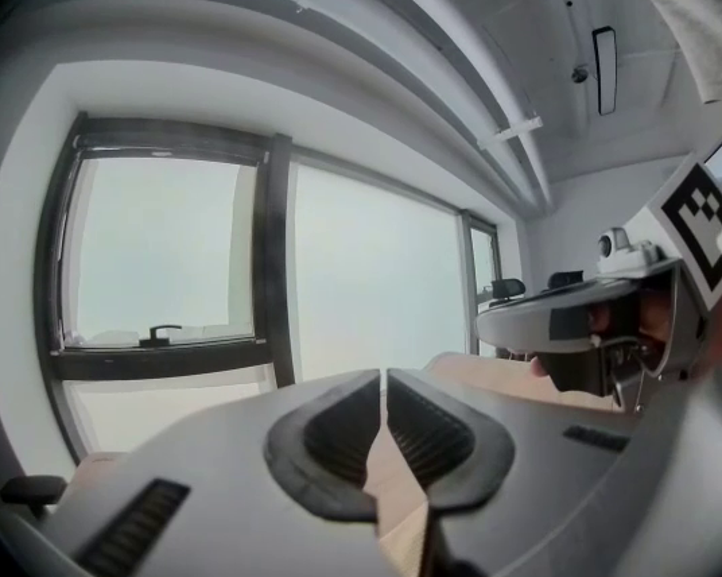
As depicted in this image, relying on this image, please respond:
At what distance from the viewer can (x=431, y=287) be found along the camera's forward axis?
143.3 cm

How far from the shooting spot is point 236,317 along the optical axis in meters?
0.742

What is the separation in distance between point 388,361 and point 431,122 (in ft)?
4.708

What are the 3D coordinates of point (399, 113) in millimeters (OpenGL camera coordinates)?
(177, 882, -802)

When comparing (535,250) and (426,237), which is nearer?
(426,237)

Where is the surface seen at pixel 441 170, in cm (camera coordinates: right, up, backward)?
(47.6, 71.2, -104.4)

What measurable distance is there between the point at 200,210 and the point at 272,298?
1.479 ft

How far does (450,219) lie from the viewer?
1.650 meters

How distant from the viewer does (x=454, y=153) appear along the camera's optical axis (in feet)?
3.695

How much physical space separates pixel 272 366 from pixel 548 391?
940 mm

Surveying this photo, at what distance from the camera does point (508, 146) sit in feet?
3.554

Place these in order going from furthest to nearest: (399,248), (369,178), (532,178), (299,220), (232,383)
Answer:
(532,178) → (399,248) → (369,178) → (299,220) → (232,383)

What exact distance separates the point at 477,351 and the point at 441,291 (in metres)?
0.772

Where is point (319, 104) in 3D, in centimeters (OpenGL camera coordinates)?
(-16.8, 67.1, -57.6)

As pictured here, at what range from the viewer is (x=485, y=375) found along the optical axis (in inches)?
25.64

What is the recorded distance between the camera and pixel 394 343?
1.197 metres

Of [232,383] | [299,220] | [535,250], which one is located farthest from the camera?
[535,250]

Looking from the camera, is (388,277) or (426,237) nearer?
(388,277)

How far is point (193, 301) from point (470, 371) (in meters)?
1.091

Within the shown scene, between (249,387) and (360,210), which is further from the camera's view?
(360,210)

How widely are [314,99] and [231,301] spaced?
2.681ft

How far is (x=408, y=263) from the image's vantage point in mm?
1299

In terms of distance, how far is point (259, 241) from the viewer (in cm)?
71.7
